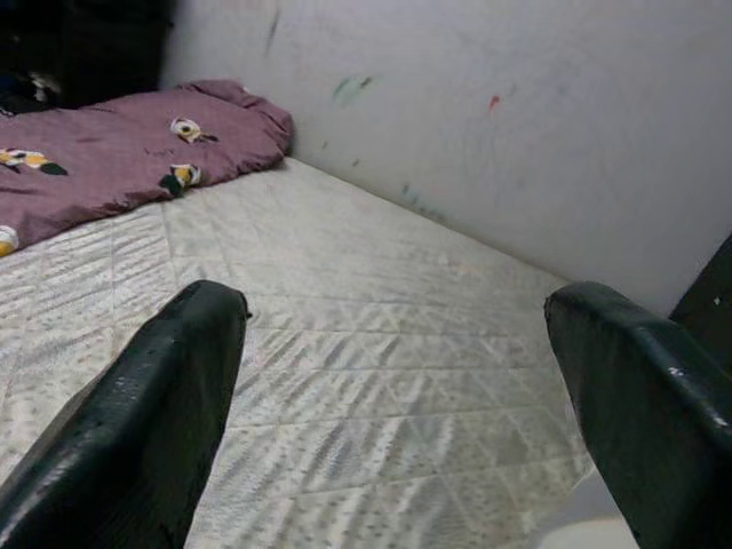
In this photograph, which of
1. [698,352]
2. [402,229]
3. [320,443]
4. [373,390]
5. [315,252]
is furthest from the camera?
[402,229]

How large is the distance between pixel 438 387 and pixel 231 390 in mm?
712

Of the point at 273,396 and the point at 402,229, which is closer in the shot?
the point at 273,396

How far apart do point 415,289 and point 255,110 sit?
0.85m

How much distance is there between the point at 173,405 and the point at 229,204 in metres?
1.10

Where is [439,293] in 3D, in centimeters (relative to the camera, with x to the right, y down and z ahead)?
(16.4, 5.3, 105.8)

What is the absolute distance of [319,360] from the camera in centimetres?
73.0

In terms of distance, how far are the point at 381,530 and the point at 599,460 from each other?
50.5cm

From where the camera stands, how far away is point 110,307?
0.69m

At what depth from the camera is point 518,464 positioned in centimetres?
67.9

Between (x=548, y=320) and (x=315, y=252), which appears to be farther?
(x=315, y=252)

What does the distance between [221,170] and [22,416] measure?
0.82m

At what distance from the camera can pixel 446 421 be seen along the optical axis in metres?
0.71

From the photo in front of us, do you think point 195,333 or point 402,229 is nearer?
point 195,333

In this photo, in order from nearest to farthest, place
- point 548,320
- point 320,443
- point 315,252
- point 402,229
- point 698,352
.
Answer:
point 698,352 → point 548,320 → point 320,443 → point 315,252 → point 402,229

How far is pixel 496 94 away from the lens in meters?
1.31

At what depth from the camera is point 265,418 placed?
60.0cm

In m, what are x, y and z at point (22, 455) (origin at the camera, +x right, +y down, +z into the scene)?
(-0.343, 0.185, 0.466)

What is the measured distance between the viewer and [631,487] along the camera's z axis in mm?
74

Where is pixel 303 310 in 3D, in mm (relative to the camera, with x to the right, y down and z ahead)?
(-112, 73, 832)

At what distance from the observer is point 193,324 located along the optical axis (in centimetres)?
7.4

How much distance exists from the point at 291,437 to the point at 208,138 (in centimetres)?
102.6

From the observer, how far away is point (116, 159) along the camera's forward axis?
1.06 metres
